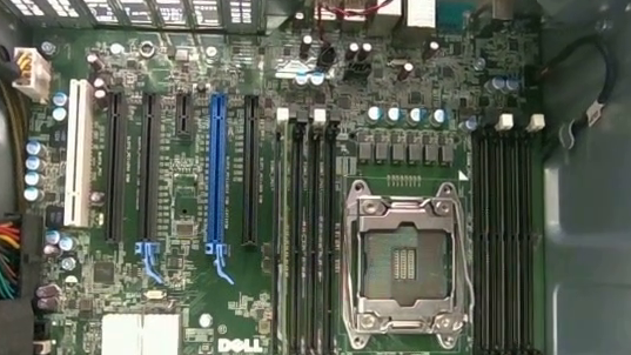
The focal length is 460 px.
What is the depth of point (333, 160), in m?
0.286
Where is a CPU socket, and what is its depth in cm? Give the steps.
Location: (405, 275)
Opposite edges: (406, 198), (406, 334)
Size in pixels = 334 - 198 = 136 px
True size ≈ 8.4 cm
Distance = focal length * true size / size in pixels = 460 * 8.4 / 136 = 28.4 cm
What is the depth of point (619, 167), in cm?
23.9
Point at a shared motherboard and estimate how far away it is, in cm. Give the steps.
Location: (295, 207)
Opposite edges: (45, 255), (539, 245)
Size in pixels = sqrt((539 - 45)^2 + (255 - 245)^2) = 494 px
True size ≈ 30.4 cm
Distance = focal length * true size / size in pixels = 460 * 30.4 / 494 = 28.3 cm
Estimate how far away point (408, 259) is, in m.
0.286
